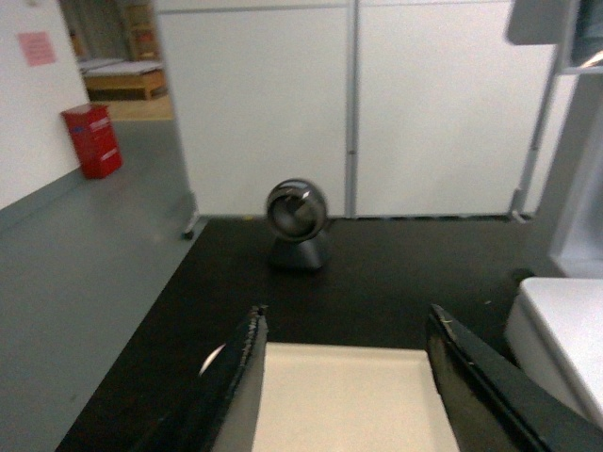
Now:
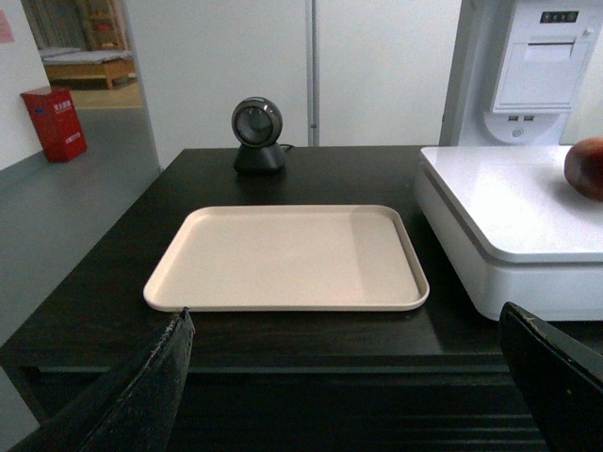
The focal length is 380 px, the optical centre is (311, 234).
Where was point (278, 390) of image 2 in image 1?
out of view
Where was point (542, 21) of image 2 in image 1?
out of view
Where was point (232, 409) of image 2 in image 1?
out of view
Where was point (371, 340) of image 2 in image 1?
out of view
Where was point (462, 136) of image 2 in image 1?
[565, 244]
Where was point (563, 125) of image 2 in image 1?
out of view
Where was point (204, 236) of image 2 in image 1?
hidden
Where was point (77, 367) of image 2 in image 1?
out of view
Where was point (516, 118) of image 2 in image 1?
out of view
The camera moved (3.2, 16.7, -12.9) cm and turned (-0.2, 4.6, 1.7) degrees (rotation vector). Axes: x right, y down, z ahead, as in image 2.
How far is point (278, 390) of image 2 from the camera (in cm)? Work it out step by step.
Same point in image 1: out of view, so can't triangulate
Depth ~ 35.4 cm
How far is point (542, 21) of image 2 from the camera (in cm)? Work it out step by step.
Same point in image 1: out of view, so can't triangulate
Depth ~ 50.8 cm
